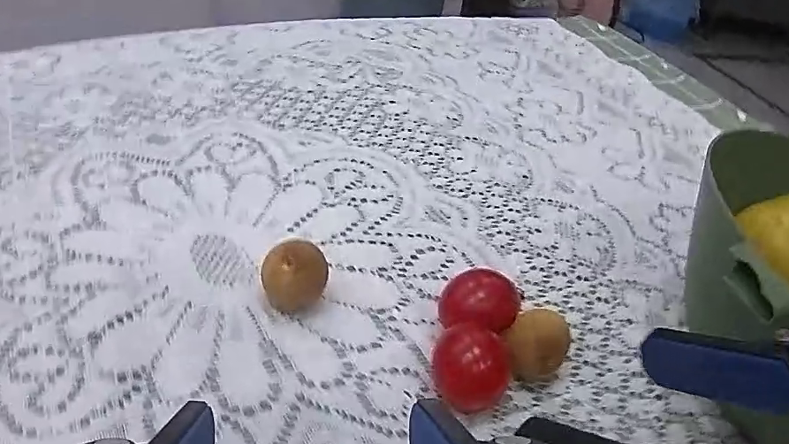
[request] Fingers open to 0.4 inches. Is the brown fruit at <295, 268> narrow enough for them?
[reply] no
[request] Given that the green bowl at <737, 295> won't move, must the brown fruit at <295, 268> go left or right to reach it?
[reply] right
